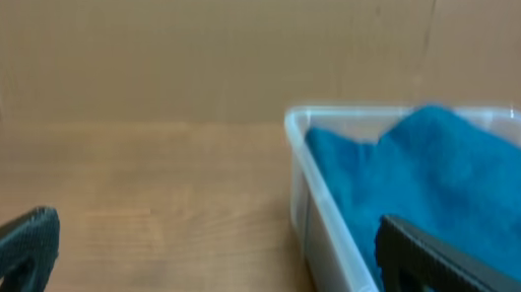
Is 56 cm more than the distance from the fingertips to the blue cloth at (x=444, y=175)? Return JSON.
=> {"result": true}
